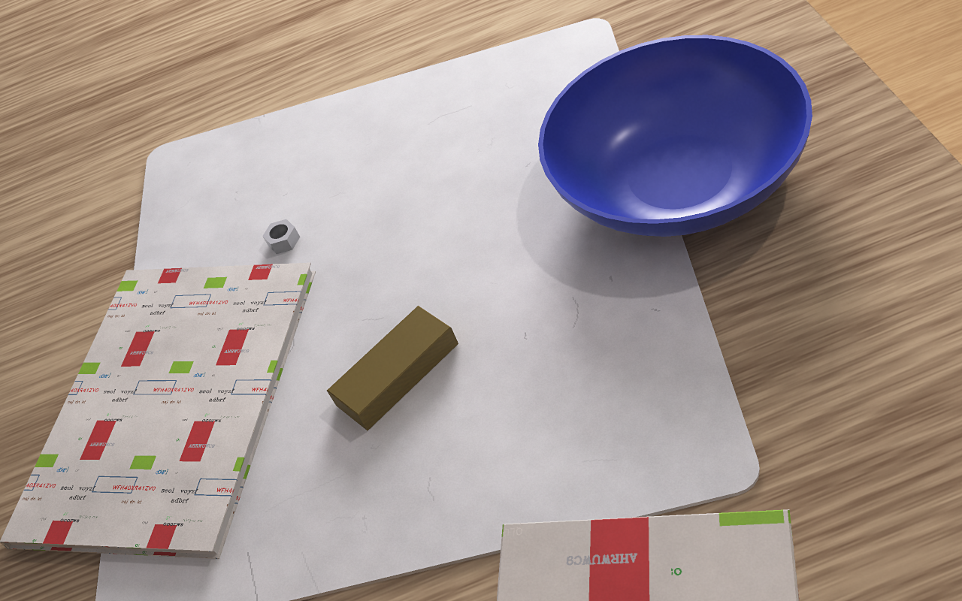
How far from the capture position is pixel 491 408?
61.5cm

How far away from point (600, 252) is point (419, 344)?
0.398 ft

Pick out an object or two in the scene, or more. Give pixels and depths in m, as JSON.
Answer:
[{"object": "block", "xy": [392, 367], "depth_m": 0.629}, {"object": "bowl", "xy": [676, 134], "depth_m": 0.706}]

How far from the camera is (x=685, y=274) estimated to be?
63.9 cm

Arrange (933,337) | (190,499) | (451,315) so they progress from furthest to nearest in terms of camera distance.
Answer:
(451,315) > (190,499) > (933,337)

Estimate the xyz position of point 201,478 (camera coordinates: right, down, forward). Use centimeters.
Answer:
(-15.4, 9.8, 62.4)

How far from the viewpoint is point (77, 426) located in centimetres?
67.3

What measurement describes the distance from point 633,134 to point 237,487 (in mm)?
323

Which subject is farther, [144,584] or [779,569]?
[144,584]

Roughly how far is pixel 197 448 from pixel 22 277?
0.804 ft

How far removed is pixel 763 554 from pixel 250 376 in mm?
336

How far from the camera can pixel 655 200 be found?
67.5 cm

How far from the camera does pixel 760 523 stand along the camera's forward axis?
1.464 feet

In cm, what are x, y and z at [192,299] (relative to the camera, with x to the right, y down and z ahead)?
(-18.3, -0.1, 71.7)

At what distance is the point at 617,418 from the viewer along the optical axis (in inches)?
23.23

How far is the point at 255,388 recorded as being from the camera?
0.655m

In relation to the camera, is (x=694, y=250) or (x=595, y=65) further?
(x=595, y=65)

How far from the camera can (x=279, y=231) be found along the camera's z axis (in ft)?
2.439
